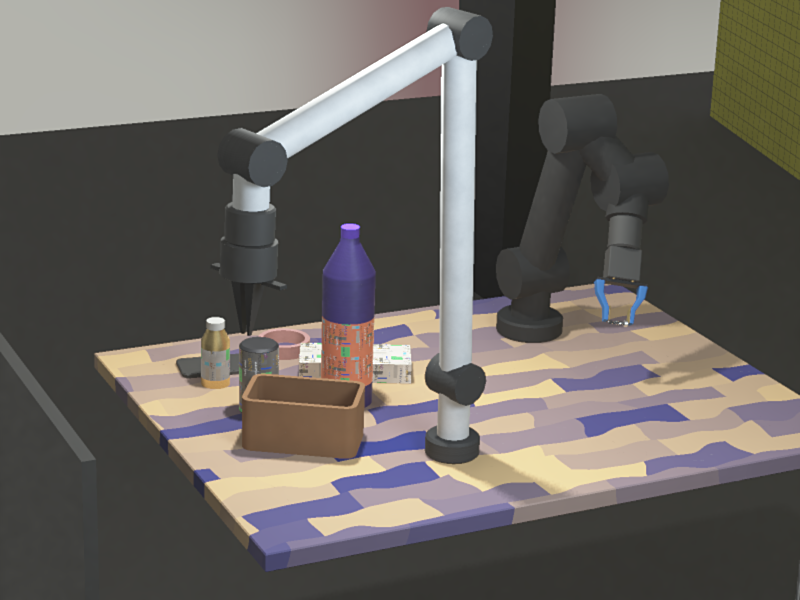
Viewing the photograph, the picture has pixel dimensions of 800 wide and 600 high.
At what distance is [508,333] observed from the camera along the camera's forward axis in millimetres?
3643

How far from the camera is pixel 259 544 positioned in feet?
9.38

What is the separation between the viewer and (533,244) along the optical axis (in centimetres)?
357.3

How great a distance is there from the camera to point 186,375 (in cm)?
342.6

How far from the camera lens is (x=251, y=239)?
2.73m

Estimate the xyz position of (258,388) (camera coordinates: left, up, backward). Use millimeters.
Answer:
(232, -145, -3233)

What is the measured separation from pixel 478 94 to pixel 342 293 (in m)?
2.83

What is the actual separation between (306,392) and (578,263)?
3.34m

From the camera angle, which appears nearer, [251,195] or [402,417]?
[251,195]

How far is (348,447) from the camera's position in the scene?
10.292 ft

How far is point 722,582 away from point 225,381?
156.1 cm

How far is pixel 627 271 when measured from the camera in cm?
342.3

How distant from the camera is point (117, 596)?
4310 mm

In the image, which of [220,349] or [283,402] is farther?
[220,349]

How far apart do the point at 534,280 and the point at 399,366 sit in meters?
0.34

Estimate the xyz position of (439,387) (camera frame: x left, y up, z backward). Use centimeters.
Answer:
(-6.2, -13.8, -311.2)

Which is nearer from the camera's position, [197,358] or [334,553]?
[334,553]
